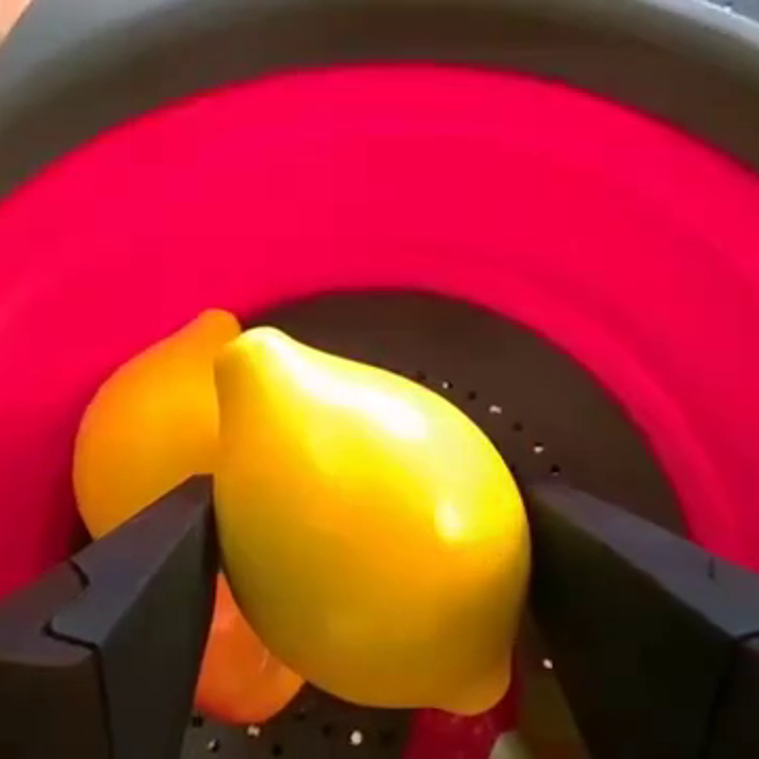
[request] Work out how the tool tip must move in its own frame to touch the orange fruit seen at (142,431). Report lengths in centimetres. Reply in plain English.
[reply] I can touch the orange fruit seen at (142,431) with my fingertips by moving 4.4 cm left, 0.1 cm up and 2.4 cm forward.
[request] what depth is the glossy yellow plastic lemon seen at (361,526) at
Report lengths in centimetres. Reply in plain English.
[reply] From the lens, the glossy yellow plastic lemon seen at (361,526) is about 8.6 cm away.
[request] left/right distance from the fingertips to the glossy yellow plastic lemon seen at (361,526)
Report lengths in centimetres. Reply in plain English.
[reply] Lining my fingers up with the glossy yellow plastic lemon seen at (361,526) takes a sideways move of 0.5 cm left.
